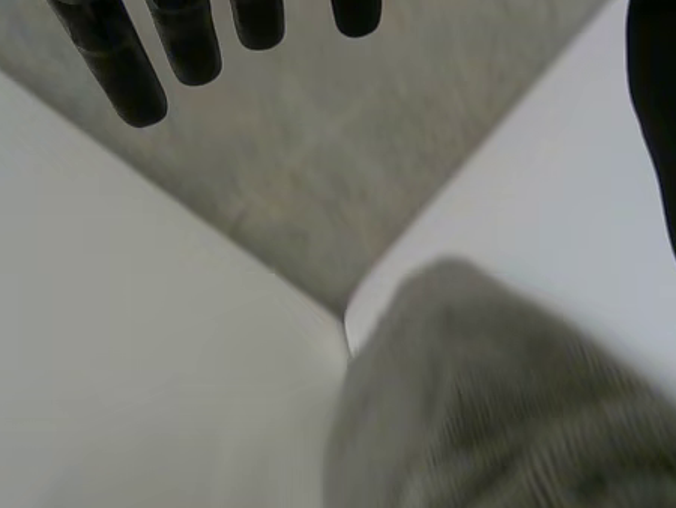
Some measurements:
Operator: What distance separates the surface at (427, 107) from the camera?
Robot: 56.5 cm
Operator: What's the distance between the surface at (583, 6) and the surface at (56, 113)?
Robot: 49.0 cm
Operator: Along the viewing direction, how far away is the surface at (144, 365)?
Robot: 35.8 cm
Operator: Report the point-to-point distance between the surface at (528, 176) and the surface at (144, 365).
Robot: 30.9 cm
